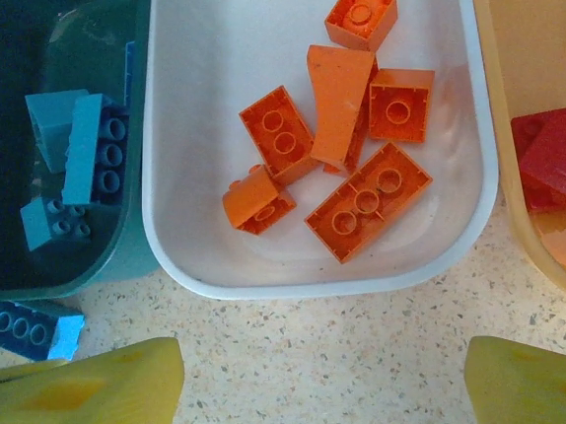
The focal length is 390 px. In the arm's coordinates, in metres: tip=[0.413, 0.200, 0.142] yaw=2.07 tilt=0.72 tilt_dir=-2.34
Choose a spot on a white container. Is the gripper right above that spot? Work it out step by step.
White container: pixel (231, 35)
Going straight down, the gripper lands at: (381, 324)
Error right in the picture ≈ -0.092 m
Error up in the picture ≈ 0.193 m
Picture right, in the arm's axes = (cos(yaw), sin(yaw)) = (cos(2.07), sin(2.07)) = (-0.479, 0.878)
Picture up, in the arm's axes = (-sin(yaw), cos(yaw)) = (-0.878, -0.479)
Move = error right * picture right + error up * picture up = -0.092 * (-0.479, 0.878) + 0.193 * (-0.878, -0.479) = (-0.125, -0.173) m
Target = tip + move = (0.413, 0.200) + (-0.125, -0.173) = (0.288, 0.027) m
Length of the move = sqrt((-0.125)^2 + (-0.173)^2) = 0.213 m
Lined up (within 0.02 m)? 0.213 >= 0.02, so no
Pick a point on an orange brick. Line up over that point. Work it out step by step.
Orange brick: pixel (362, 17)
Going straight down, the gripper lands at: (381, 324)
Error right in the picture ≈ 0.000 m
Error up in the picture ≈ 0.178 m
Picture right, in the arm's axes = (cos(yaw), sin(yaw)) = (cos(2.07), sin(2.07)) = (-0.479, 0.878)
Picture up, in the arm's axes = (-sin(yaw), cos(yaw)) = (-0.878, -0.479)
Move = error right * picture right + error up * picture up = 0.000 * (-0.479, 0.878) + 0.178 * (-0.878, -0.479) = (-0.156, -0.085) m
Target = tip + move = (0.413, 0.200) + (-0.156, -0.085) = (0.257, 0.115) m
Length of the move = sqrt((-0.156)^2 + (-0.085)^2) = 0.178 m
Lined up to begin with (within 0.02 m)? 0.178 >= 0.02, so no
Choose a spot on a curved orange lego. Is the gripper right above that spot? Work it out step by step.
Curved orange lego: pixel (340, 73)
Going straight down, the gripper lands at: (381, 324)
Error right in the picture ≈ -0.010 m
Error up in the picture ≈ 0.132 m
Picture right, in the arm's axes = (cos(yaw), sin(yaw)) = (cos(2.07), sin(2.07)) = (-0.479, 0.878)
Picture up, in the arm's axes = (-sin(yaw), cos(yaw)) = (-0.878, -0.479)
Move = error right * picture right + error up * picture up = -0.010 * (-0.479, 0.878) + 0.132 * (-0.878, -0.479) = (-0.111, -0.072) m
Target = tip + move = (0.413, 0.200) + (-0.111, -0.072) = (0.302, 0.128) m
Length of the move = sqrt((-0.111)^2 + (-0.072)^2) = 0.132 m
Lined up (within 0.02 m)? 0.132 >= 0.02, so no
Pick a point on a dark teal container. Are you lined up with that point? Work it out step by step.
Dark teal container: pixel (69, 24)
Going straight down, the gripper lands at: (381, 324)
Error right in the picture ≈ -0.237 m
Error up in the picture ≈ 0.233 m
Picture right, in the arm's axes = (cos(yaw), sin(yaw)) = (cos(2.07), sin(2.07)) = (-0.479, 0.878)
Picture up, in the arm's axes = (-sin(yaw), cos(yaw)) = (-0.878, -0.479)
Move = error right * picture right + error up * picture up = -0.237 * (-0.479, 0.878) + 0.233 * (-0.878, -0.479) = (-0.091, -0.320) m
Target = tip + move = (0.413, 0.200) + (-0.091, -0.320) = (0.322, -0.120) m
Length of the move = sqrt((-0.091)^2 + (-0.320)^2) = 0.333 m
Lined up (within 0.02 m)? 0.333 >= 0.02, so no
